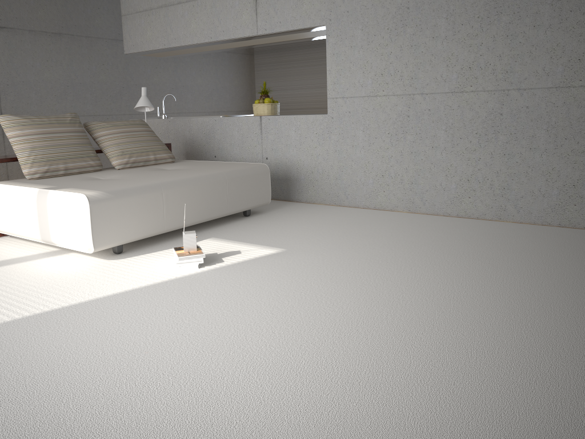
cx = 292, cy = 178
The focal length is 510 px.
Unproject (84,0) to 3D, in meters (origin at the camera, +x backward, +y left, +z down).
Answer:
(-7.81, 3.21, -2.76)

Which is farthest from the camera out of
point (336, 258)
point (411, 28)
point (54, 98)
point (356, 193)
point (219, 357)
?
point (54, 98)

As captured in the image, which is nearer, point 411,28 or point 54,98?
point 411,28

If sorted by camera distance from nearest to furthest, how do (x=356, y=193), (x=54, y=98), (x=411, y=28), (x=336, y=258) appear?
(x=336, y=258)
(x=411, y=28)
(x=356, y=193)
(x=54, y=98)

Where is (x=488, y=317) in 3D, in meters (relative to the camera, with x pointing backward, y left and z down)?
(-2.55, -0.99, 0.70)

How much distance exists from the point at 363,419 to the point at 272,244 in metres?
2.37

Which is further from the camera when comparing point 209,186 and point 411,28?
point 411,28

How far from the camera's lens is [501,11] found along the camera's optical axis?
4.41 meters

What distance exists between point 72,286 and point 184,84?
683 centimetres

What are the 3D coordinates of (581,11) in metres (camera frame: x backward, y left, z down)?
(-4.07, -2.33, -1.35)

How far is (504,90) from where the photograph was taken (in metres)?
4.48

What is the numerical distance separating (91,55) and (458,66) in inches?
228

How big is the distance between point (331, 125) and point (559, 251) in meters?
2.66

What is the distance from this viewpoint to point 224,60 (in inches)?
410

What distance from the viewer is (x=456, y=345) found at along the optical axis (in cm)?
226

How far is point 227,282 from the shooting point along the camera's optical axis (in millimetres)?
3199

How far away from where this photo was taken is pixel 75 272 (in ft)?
11.5

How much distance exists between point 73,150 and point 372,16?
10.6ft

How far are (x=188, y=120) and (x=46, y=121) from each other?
2180 millimetres

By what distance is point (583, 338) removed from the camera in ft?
7.51

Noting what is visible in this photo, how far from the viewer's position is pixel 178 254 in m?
3.54

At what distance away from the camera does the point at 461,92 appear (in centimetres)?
469
